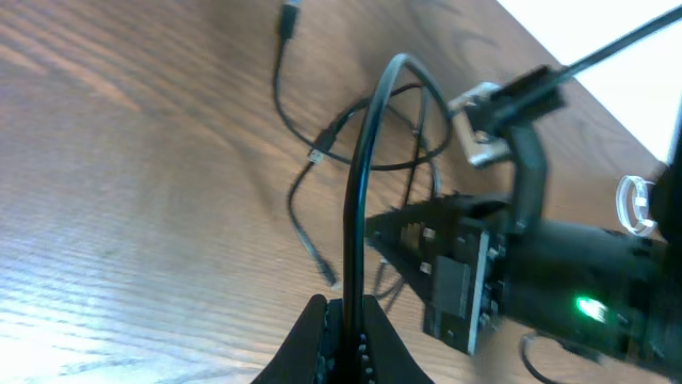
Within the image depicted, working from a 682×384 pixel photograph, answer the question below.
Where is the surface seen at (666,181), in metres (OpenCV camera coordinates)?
(0.119, -0.004, 0.126)

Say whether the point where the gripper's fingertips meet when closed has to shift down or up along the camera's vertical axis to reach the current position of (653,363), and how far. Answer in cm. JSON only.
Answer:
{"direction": "down", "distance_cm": 3.5}

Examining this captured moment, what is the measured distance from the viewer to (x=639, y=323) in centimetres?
14.0

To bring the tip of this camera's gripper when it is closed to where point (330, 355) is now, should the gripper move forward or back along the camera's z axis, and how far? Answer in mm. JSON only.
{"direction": "back", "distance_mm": 18}

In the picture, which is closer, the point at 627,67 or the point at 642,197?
the point at 627,67

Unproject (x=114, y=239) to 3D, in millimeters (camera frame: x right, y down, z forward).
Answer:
(-173, 35, 259)

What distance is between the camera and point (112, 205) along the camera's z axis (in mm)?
259

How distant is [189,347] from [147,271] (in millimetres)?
73

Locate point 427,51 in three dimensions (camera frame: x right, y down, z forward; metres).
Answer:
(0.105, -0.174, 0.427)

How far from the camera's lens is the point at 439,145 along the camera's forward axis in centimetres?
43.5

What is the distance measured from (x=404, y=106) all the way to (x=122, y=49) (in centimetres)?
28.1

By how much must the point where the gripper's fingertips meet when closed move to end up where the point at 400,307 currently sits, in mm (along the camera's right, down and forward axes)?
(66, 99, 304)

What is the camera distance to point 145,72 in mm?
271

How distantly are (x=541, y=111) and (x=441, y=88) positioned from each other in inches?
10.59

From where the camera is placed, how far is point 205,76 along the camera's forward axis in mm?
294

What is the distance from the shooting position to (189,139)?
28.7cm

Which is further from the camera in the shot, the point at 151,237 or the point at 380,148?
the point at 380,148

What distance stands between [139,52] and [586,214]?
2.356 feet

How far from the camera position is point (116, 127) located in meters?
0.260

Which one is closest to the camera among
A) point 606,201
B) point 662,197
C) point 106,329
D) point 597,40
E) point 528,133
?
point 662,197

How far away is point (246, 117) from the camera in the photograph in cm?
31.1

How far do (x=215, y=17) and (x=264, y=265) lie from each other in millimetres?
223

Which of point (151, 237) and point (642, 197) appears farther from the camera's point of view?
point (642, 197)

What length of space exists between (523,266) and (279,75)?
0.263 metres

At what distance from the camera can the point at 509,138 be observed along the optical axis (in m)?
0.173

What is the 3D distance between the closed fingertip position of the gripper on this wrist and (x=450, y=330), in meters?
0.100

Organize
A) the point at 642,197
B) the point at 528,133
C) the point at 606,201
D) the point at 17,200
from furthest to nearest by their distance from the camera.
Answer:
the point at 642,197, the point at 606,201, the point at 17,200, the point at 528,133
